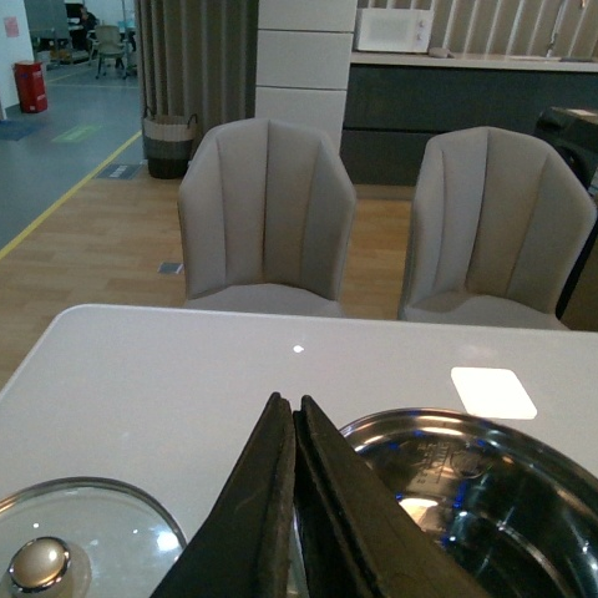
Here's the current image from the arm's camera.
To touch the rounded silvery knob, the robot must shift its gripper 0.164 metres left, 0.287 metres down and 0.150 metres forward.
